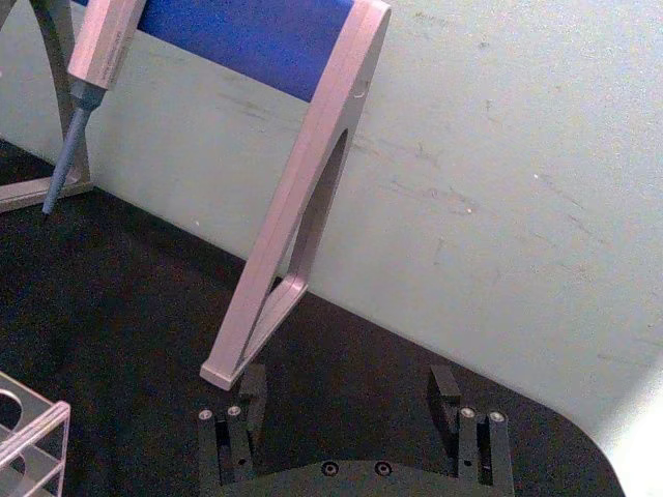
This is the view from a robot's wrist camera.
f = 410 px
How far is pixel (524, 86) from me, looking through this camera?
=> 336mm.
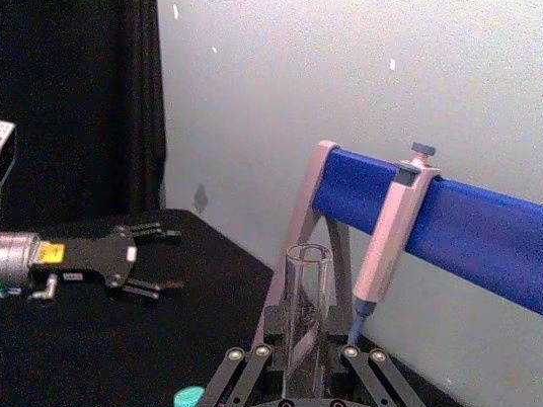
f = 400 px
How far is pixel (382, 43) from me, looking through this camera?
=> 468mm.
